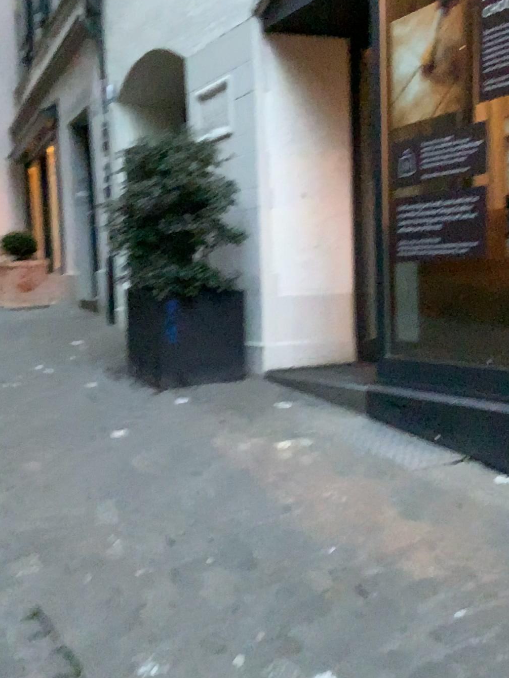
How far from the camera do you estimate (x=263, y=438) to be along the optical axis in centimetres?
390

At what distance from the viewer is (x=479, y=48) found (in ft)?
11.2

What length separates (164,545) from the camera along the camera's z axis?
2795mm

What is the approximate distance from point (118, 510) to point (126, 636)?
0.87 m

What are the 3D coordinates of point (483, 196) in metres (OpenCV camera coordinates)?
(1.03, -0.64, 3.57)

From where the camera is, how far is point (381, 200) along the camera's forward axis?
4283mm

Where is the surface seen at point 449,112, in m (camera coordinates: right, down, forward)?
(0.92, -1.07, 3.78)

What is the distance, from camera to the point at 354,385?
4679 mm

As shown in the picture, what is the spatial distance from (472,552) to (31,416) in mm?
2472

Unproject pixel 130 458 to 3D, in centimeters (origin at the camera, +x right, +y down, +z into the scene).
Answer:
(-56, 54, 367)

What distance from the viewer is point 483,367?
3656 millimetres

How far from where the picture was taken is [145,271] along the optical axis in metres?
5.00

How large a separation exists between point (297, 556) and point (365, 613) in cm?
40

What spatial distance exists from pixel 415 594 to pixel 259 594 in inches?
18.5

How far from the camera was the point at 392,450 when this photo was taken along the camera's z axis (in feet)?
12.1

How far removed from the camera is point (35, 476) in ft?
11.3
